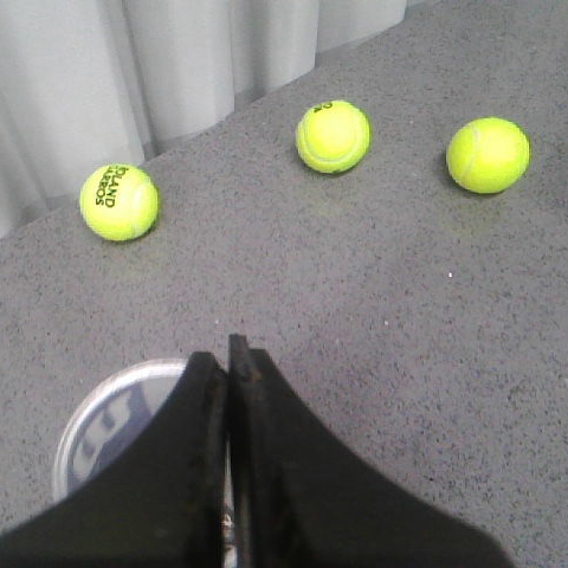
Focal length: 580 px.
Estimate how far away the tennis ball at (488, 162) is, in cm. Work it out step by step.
Actual size ≈ 6.5 cm
Opposite edges: (488, 117), (488, 193)
Apparent size = 193 - 117 = 76 px
Distance from the camera = focal length × actual size / apparent size = 580 × 6.5 / 76 = 49.6 cm
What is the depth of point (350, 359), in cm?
44.7
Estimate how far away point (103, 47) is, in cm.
48.3
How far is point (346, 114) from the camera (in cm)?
52.9
